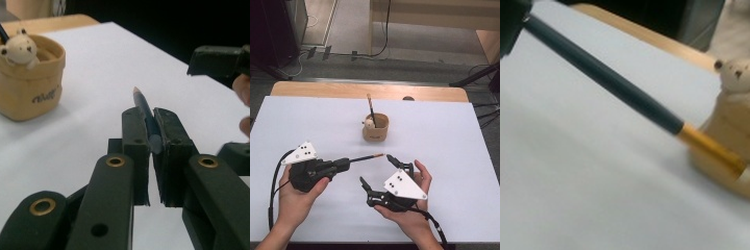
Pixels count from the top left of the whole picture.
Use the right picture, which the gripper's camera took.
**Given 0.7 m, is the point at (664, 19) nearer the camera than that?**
nope

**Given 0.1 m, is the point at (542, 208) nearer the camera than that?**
nope

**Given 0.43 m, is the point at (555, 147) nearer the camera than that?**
yep

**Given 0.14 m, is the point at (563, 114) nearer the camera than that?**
nope

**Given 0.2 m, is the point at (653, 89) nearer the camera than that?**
nope

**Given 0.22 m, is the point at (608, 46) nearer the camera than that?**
nope

